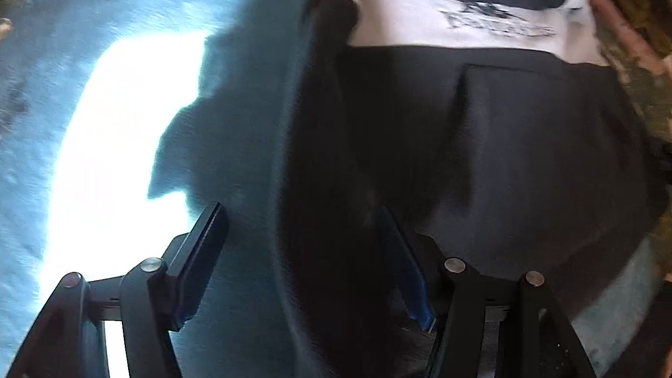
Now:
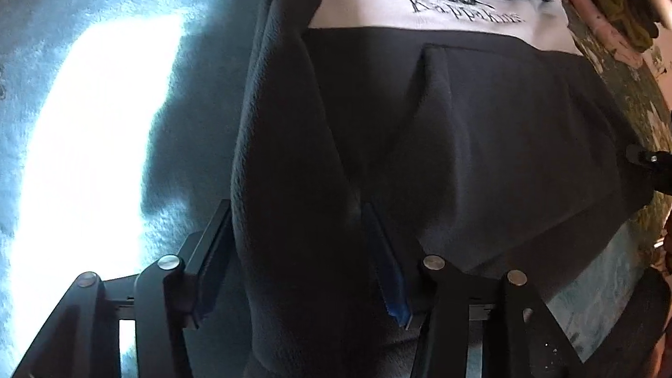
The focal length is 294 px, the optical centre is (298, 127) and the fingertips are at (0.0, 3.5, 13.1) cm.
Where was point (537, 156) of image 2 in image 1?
[569, 178]
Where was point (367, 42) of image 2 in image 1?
[406, 62]
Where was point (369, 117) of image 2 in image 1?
[410, 143]
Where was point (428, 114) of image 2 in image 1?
[466, 141]
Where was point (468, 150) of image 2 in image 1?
[506, 175]
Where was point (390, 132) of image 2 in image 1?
[427, 161]
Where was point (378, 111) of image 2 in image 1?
[419, 136]
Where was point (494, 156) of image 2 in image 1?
[530, 179]
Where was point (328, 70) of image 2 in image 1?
[368, 92]
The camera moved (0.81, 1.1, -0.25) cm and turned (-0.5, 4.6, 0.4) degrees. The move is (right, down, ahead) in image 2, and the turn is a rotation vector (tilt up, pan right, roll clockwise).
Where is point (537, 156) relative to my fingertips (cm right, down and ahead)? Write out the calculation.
Same point in image 1: (569, 178)
Lens distortion: too large to triangulate
Estimated depth ≈ 14.0 cm
Right of the camera ≈ 15.1 cm
Down from the camera ≈ 1.9 cm
From the fingertips = (right, down, depth) − fingertips = (15.1, 1.9, 14.0) − (0.0, 3.5, 13.1) = (15.1, -1.6, 0.9) cm
If I closed now, would that point be between the fingertips? no
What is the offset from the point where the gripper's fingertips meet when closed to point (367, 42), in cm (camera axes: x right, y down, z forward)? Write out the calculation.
Same point in image 1: (406, 62)
Lens distortion: small
Corrected for the turn = (406, 62) rotated by (0.5, -4.6, -0.4) degrees = (380, 60)
Shift in y = 60 − 42 = 18 px
Pixels from centre = 60 − 127 = -67 px
Depth = (focal length × move down − pixels from centre × move ahead) / shift = (294 × 1.1 − (-67) × (-0.25)) / 18 = (323.4 − 16.75) / 18 = 306.65 / 18 = 17.0 cm
Right of the camera ≈ 4.2 cm
Down from the camera ≈ -5.2 cm
From the fingertips = (right, down, depth) − fingertips = (4.2, -5.2, 17.0) − (0.0, 3.5, 13.1) = (4.2, -8.7, 3.9) cm
If I closed now, would that point be between the fingertips? no
